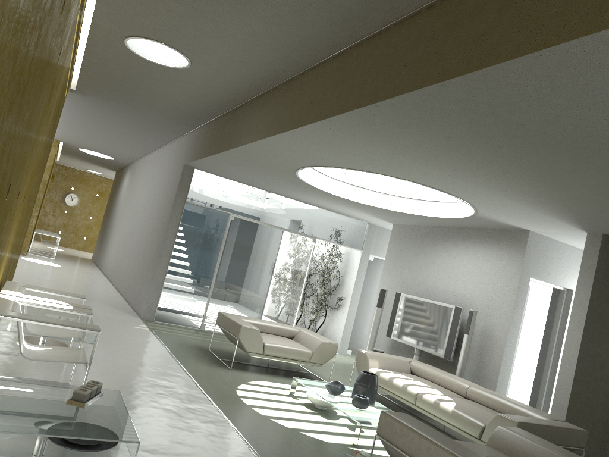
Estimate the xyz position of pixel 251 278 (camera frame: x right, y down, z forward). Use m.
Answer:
(-0.97, 0.90, 9.60)

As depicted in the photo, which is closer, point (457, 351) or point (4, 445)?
point (4, 445)

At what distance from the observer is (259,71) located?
544cm

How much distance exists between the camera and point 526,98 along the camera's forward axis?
306 cm

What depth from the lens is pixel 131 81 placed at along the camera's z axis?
22.9 ft

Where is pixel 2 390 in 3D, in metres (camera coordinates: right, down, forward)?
(-1.81, 0.97, 3.15)

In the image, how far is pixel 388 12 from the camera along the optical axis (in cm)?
366

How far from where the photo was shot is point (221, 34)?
15.6 ft

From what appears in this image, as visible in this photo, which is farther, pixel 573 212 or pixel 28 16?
pixel 573 212

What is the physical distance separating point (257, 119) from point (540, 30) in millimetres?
3908

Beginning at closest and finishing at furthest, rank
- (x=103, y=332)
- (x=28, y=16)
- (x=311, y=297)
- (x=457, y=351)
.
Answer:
(x=28, y=16), (x=103, y=332), (x=457, y=351), (x=311, y=297)

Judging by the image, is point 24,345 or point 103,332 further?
point 103,332

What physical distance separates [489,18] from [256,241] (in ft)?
23.4

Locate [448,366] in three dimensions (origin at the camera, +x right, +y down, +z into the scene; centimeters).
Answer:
(214, 205, 781)

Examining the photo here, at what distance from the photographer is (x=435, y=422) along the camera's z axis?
6.55 m

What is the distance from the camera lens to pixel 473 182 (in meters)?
5.31

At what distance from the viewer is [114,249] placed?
14.2 meters

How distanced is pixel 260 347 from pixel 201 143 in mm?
3404

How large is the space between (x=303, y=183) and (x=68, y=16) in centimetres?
488

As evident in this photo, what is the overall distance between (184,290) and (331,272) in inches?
124

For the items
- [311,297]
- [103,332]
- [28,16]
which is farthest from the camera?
[311,297]

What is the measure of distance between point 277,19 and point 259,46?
25.2 inches

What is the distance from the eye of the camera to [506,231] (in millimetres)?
7500
